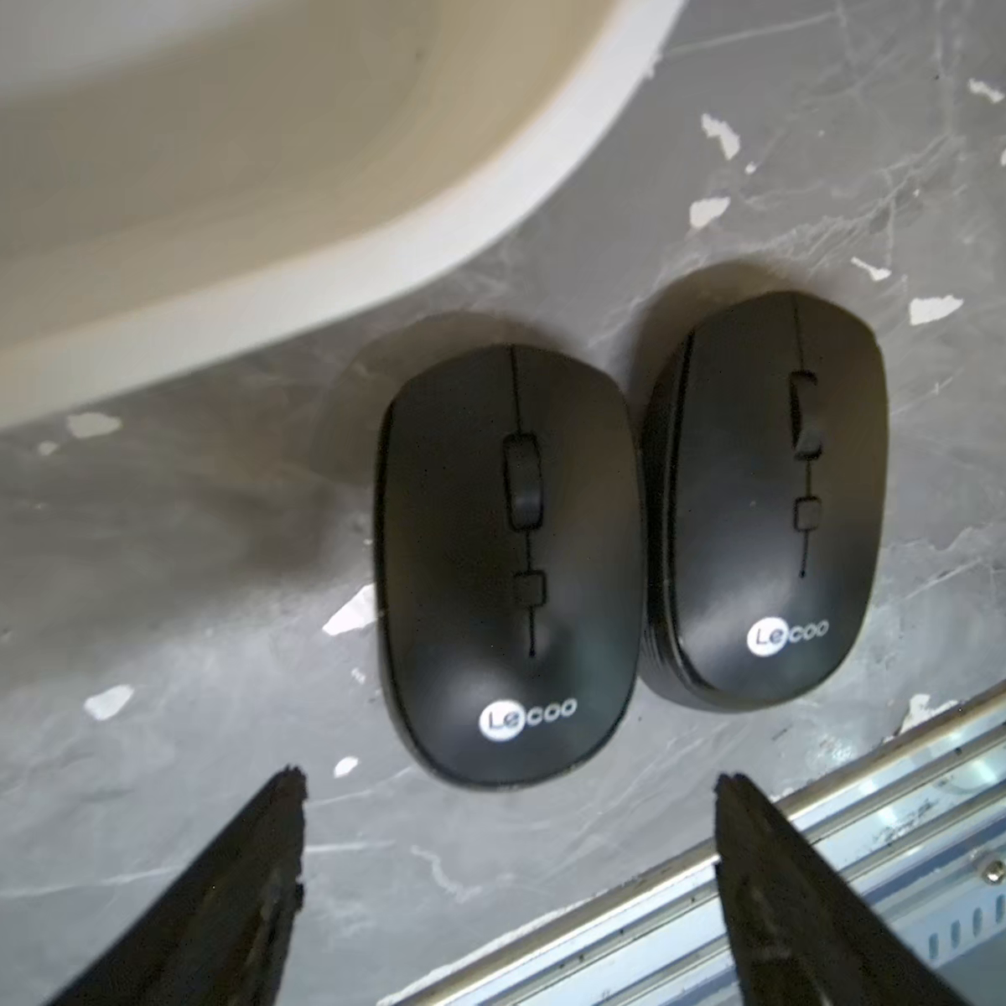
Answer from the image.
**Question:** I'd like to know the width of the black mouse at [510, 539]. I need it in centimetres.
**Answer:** 5.5

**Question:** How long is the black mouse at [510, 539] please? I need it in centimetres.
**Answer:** 8.6

